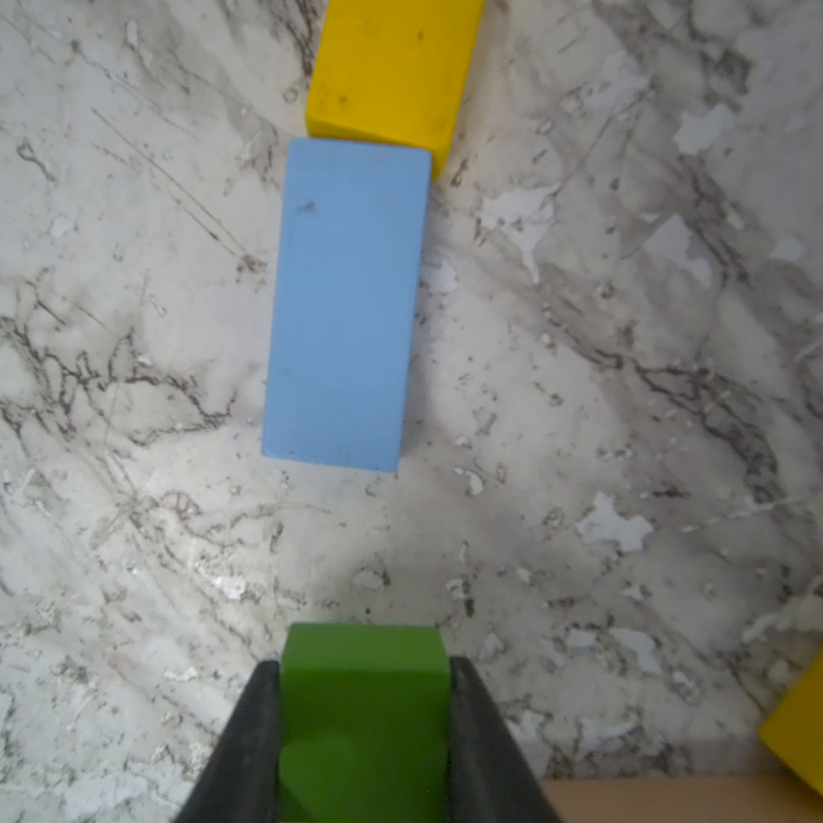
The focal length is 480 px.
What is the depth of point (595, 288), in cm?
10.8
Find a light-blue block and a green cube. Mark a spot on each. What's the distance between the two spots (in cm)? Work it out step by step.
Light-blue block: pixel (354, 198), depth: about 9.5 cm
Green cube: pixel (364, 678), depth: about 8.0 cm
Offset in the image plane: about 8.2 cm
Depth offset = 9.5 - 8.0 = 1.5 cm
Total distance = sqrt(offset in the image plane^2 + depth offset^2) = sqrt(8.2^2 + 1.5^2) = 8.3 cm
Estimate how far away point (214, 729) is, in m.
0.12
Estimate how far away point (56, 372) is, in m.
0.12
